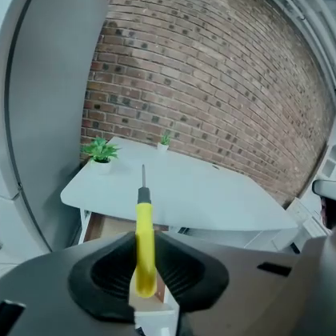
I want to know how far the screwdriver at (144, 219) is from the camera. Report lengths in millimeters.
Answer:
108mm
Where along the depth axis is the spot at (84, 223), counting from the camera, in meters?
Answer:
0.293m
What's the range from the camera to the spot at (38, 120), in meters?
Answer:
0.226m
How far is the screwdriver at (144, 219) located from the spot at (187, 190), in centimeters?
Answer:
34.1cm
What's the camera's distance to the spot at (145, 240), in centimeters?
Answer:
9.9cm
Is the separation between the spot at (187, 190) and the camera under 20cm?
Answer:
no
